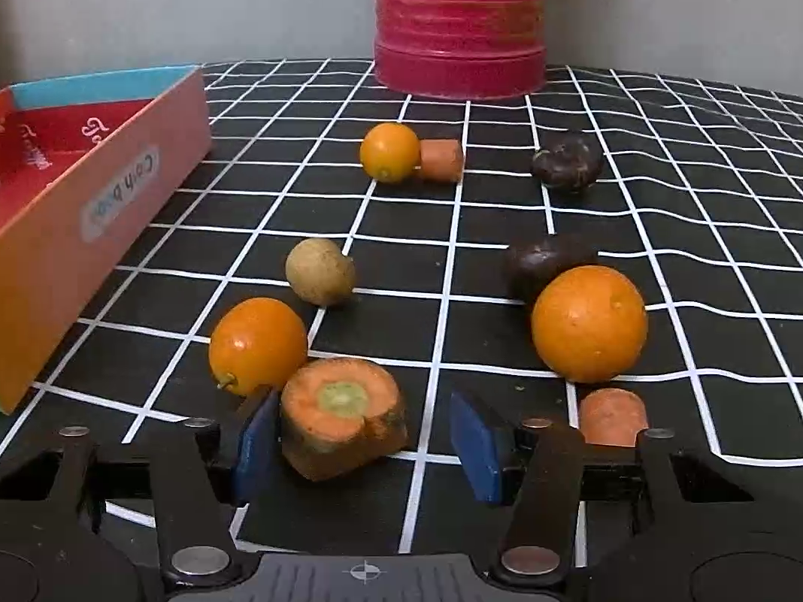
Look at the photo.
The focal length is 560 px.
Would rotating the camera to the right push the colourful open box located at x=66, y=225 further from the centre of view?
Yes.

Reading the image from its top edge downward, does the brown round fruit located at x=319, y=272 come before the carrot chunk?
Yes.

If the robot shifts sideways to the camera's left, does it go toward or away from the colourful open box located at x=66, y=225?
Toward.

